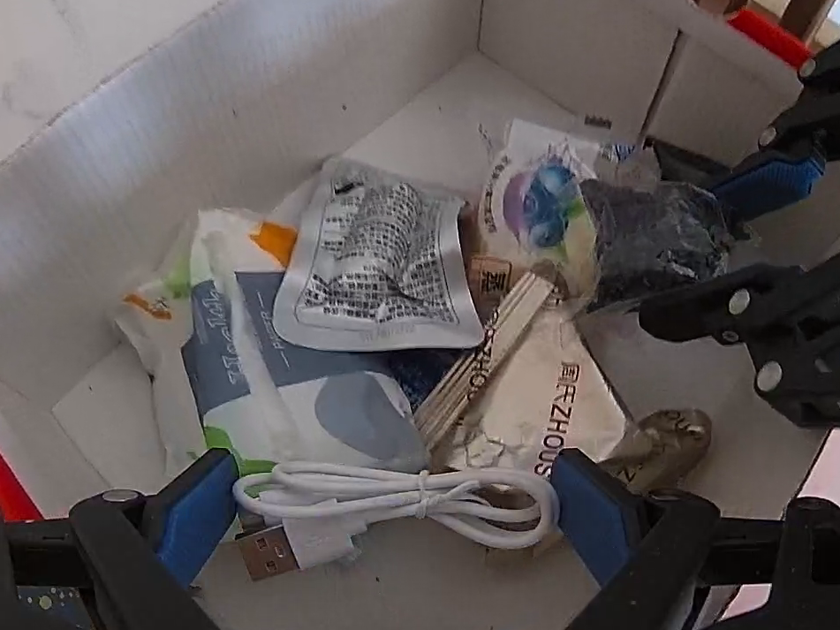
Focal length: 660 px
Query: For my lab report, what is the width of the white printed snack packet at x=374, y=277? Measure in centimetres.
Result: approx. 6.6 centimetres
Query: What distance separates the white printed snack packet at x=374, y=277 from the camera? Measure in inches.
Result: approx. 9.0 inches
